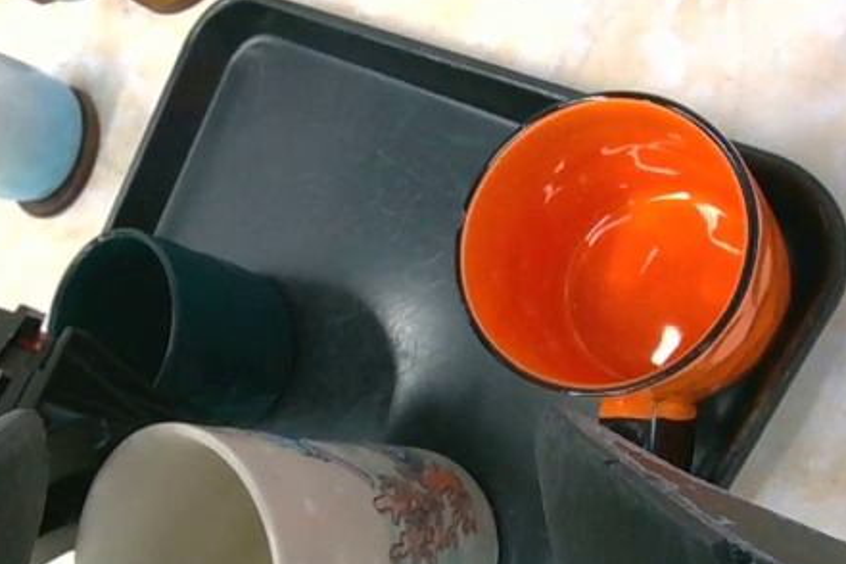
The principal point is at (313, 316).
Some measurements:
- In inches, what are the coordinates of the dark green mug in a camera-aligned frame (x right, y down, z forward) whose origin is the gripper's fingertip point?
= (-2.0, -0.9, 7.5)
